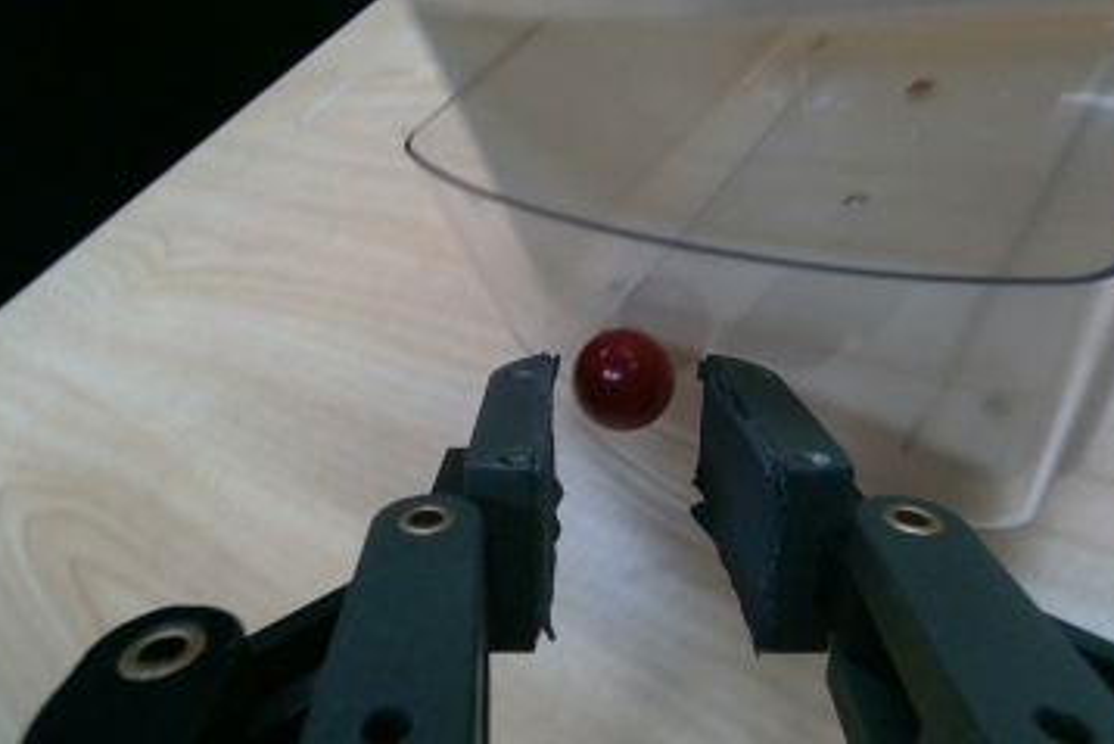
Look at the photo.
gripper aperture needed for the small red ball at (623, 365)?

1.8 centimetres

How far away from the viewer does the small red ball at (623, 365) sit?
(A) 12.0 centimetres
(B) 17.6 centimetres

(A) 12.0 centimetres

